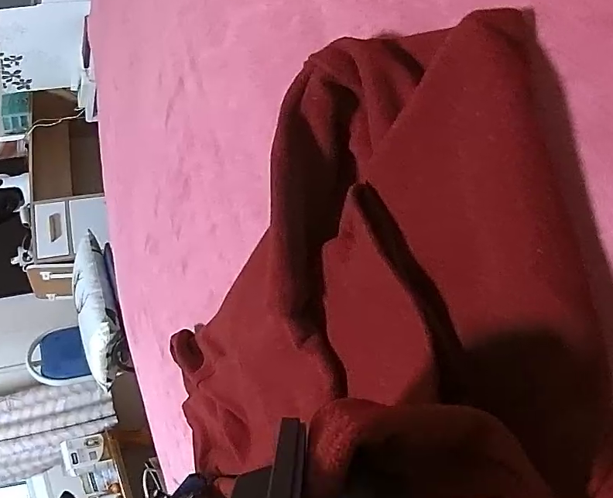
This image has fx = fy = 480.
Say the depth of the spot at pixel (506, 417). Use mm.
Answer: Close to 124 mm.
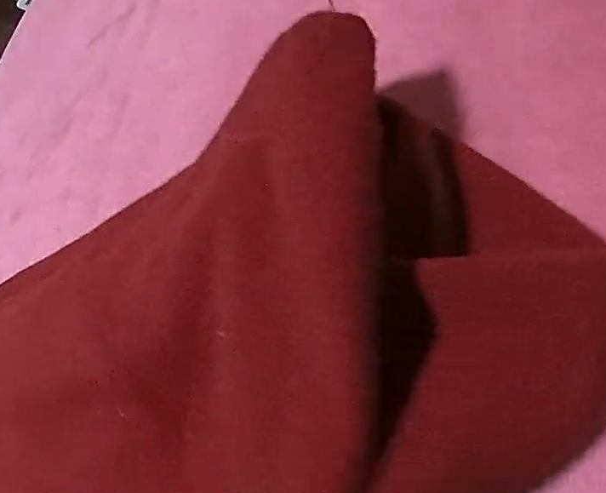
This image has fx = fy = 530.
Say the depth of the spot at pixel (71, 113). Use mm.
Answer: Close to 364 mm.
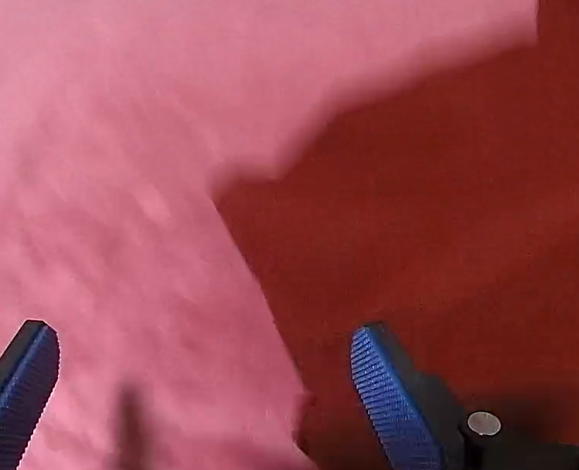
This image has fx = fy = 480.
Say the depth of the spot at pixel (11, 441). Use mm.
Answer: Close to 76 mm.
